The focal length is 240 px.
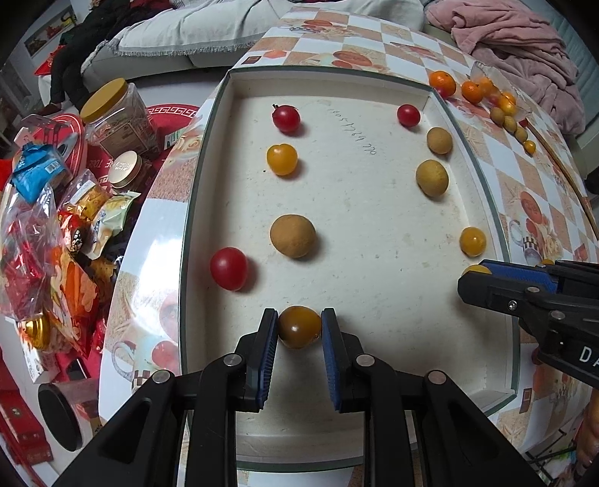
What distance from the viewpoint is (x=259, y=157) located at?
0.557 ft

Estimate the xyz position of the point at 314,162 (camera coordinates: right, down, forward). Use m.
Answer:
(0.011, -0.061, 0.169)

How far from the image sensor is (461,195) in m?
0.171

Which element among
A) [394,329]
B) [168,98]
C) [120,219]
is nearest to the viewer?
[394,329]

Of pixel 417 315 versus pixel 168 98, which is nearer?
pixel 417 315

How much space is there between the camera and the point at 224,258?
123 mm

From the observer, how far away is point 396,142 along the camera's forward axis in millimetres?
183

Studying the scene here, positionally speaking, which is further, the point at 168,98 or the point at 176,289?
the point at 168,98

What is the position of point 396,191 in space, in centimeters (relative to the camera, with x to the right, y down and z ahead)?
(7.3, -3.9, 16.4)

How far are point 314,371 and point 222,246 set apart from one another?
95mm

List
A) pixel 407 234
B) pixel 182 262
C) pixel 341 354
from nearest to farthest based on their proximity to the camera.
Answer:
pixel 341 354
pixel 182 262
pixel 407 234

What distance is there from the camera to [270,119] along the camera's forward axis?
0.609 ft

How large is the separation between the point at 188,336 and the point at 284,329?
4.9 centimetres

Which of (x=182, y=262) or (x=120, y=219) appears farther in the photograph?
(x=120, y=219)

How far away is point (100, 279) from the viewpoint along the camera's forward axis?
26.1 cm

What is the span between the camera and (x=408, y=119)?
0.180 meters

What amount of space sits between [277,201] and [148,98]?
1.476 meters

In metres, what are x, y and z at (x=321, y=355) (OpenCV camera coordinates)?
(0.013, 0.064, 0.125)

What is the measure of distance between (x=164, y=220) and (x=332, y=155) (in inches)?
5.38

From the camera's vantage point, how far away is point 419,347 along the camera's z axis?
12.8 cm

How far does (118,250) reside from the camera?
25.9cm

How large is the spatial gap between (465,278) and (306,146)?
145 millimetres

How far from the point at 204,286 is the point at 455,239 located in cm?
18.1
